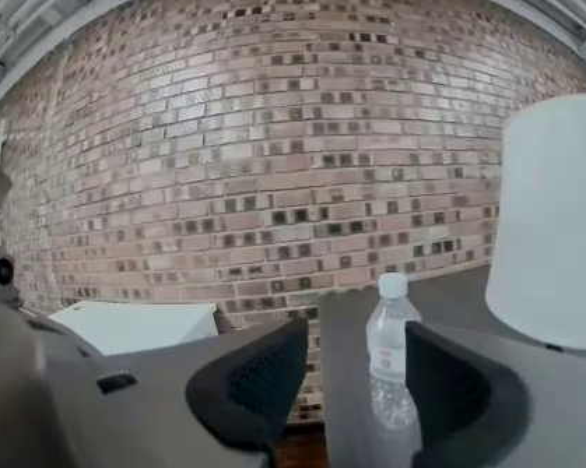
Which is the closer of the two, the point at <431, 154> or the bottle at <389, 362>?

the bottle at <389, 362>

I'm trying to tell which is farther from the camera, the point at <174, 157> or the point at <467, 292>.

the point at <174, 157>

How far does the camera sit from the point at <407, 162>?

26.0 in

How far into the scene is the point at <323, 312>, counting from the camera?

24.6 in

